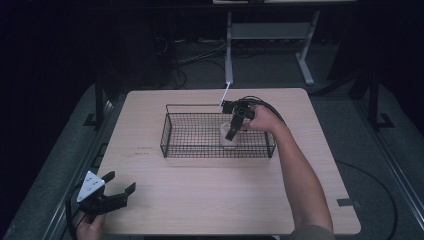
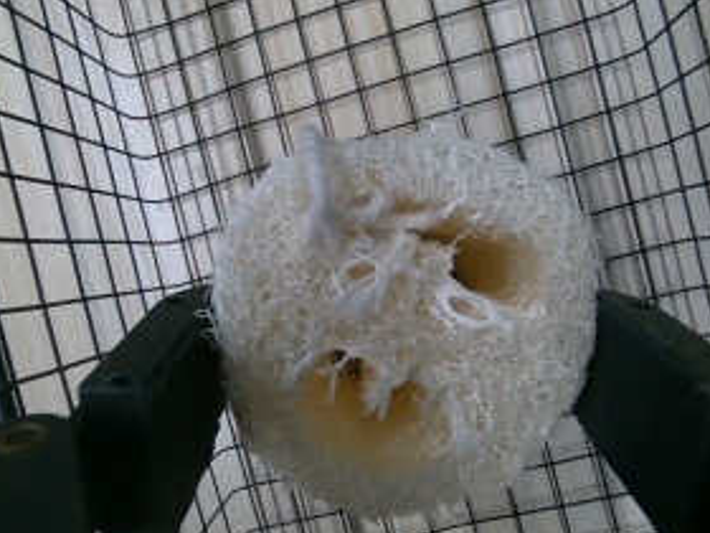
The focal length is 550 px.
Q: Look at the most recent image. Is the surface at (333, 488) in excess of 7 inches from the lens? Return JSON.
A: {"result": false}
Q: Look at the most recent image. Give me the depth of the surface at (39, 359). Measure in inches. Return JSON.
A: {"result_in": 7.0}
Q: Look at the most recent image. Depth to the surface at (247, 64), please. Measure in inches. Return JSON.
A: {"result_in": 6.6}
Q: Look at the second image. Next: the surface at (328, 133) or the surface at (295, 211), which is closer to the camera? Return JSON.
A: {"result": "surface at (295, 211)"}
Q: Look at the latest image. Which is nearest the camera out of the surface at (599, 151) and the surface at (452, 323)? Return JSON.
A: {"result": "surface at (452, 323)"}
